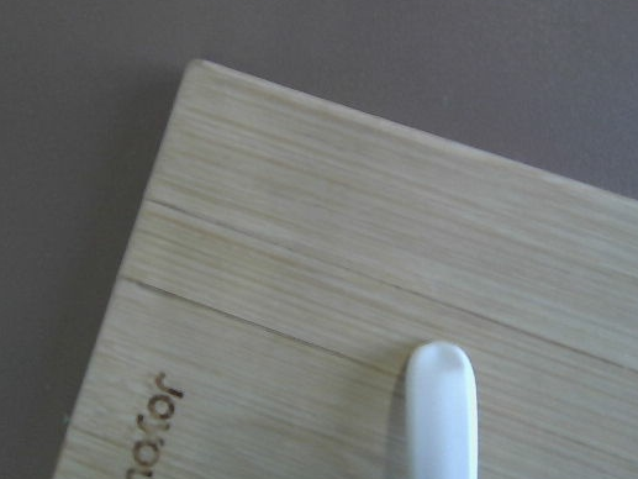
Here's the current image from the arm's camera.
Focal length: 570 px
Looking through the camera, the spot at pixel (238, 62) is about 171 mm away.
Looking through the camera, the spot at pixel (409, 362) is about 146 mm away.
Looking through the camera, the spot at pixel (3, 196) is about 180 mm away.
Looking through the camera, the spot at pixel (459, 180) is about 149 mm away.
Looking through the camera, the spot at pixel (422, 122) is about 166 mm away.
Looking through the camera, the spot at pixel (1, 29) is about 179 mm away.
